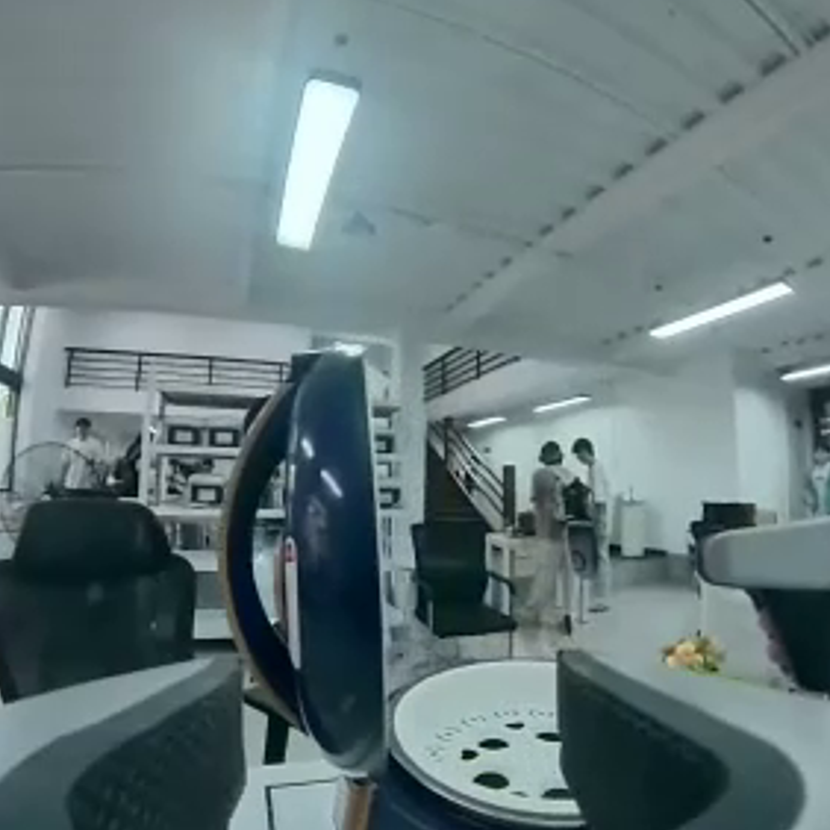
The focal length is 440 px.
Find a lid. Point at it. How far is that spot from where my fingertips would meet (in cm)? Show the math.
Where the fingertips would meet: at (440, 655), depth: about 11.0 cm
Lid: at (334, 578), depth: about 16.3 cm
Ahead = object depth - fingertip depth = 16.3 - 11.0 = 5.3 cm
Right of the fingertips: about -3.7 cm
Down from the fingertips: about -0.5 cm
Total distance = sqrt(ahead^2 + right^2 + down^2) = sqrt(5.3^2 + (-3.7)^2 + (-0.5)^2) = 6.5 cm
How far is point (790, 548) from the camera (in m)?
0.170
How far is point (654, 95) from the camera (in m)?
1.501
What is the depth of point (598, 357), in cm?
460.8
